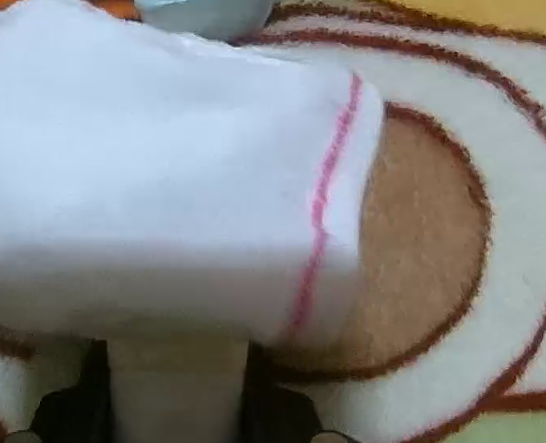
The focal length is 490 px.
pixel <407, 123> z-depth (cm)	13
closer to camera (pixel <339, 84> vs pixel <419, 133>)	pixel <339, 84>
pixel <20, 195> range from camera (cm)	7
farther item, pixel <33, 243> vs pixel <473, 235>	pixel <473, 235>
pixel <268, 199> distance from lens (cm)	8
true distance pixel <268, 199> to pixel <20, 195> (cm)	4
